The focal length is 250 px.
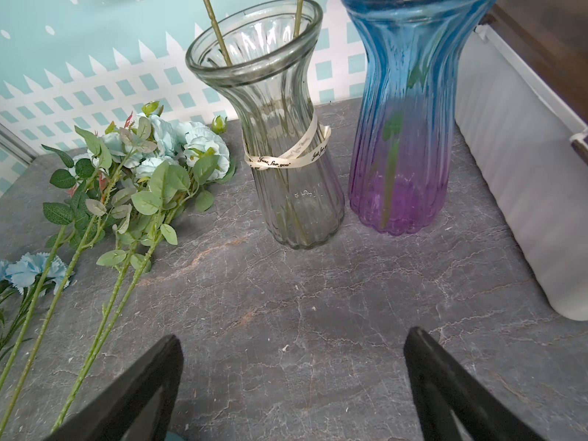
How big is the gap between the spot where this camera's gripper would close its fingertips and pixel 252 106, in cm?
14.9

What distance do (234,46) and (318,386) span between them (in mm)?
288

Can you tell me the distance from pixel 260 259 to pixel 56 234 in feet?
1.32

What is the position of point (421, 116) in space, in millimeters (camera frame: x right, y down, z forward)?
(101, -77, 196)

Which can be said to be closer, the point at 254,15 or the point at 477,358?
the point at 254,15

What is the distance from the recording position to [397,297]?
0.26 meters

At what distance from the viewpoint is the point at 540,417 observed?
19.7cm

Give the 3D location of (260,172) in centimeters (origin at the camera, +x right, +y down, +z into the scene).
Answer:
(-3.2, -4.3, 23.2)

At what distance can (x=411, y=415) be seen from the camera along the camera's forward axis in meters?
0.21

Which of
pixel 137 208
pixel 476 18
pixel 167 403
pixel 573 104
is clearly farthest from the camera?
pixel 137 208

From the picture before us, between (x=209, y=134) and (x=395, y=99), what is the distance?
290mm

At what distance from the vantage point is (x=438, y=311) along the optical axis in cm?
24.9

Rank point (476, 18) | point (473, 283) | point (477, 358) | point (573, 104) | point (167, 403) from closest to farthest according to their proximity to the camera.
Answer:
point (167, 403)
point (476, 18)
point (573, 104)
point (477, 358)
point (473, 283)

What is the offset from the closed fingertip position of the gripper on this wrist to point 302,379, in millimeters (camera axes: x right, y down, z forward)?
(9, 95, 147)

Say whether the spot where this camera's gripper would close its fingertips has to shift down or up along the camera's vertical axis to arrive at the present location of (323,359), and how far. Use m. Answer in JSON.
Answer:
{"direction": "down", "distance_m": 0.080}

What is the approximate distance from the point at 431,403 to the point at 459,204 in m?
0.28

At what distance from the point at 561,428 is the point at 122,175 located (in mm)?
553

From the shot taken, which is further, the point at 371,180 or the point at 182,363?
the point at 371,180

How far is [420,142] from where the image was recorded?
212 millimetres

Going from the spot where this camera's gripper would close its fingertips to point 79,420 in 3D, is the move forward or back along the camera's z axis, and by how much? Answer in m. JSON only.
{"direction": "back", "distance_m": 0.036}

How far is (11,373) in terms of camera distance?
1.024 feet

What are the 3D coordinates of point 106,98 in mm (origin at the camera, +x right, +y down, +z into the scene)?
(-425, -259, 542)

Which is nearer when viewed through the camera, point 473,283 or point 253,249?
point 473,283

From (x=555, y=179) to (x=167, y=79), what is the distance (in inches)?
24.14

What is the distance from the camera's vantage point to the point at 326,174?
250 millimetres

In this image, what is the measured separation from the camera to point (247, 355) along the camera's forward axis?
0.870 feet

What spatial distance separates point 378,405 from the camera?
0.22 m
